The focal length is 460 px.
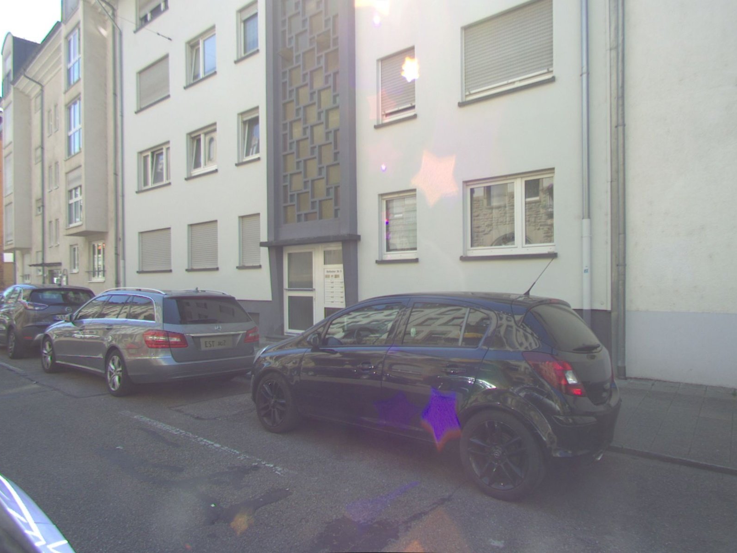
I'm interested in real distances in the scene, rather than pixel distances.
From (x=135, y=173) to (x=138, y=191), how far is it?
0.63 metres

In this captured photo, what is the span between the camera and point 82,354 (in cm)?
719

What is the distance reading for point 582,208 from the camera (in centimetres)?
703

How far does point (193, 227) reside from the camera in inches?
573

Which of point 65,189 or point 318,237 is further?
point 65,189

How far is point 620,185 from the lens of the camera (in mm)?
6690

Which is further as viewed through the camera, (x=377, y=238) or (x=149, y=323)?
(x=377, y=238)

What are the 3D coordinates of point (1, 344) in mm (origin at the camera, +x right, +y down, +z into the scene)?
(-8133, 1468, 10518)

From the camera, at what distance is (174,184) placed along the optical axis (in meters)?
15.0

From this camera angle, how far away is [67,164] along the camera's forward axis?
766 inches

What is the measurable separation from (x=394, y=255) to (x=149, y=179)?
12749 mm

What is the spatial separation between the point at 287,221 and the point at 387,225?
317 cm

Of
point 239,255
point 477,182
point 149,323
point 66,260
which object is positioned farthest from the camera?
point 66,260

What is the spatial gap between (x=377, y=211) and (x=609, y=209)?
452 cm

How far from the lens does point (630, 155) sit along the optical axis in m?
6.64

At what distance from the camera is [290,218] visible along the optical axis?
11825 mm

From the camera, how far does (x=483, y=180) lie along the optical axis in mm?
8224

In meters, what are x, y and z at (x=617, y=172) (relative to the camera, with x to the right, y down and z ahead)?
(3.73, -1.52, 6.75)

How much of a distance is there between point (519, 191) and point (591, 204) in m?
1.30

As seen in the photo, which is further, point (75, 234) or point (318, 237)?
point (75, 234)

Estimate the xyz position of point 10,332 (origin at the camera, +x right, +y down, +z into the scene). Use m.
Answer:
(-7.67, 1.16, 10.17)

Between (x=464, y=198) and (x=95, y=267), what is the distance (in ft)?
58.4

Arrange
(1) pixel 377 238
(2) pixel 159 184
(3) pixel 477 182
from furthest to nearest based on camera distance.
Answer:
(2) pixel 159 184 → (1) pixel 377 238 → (3) pixel 477 182
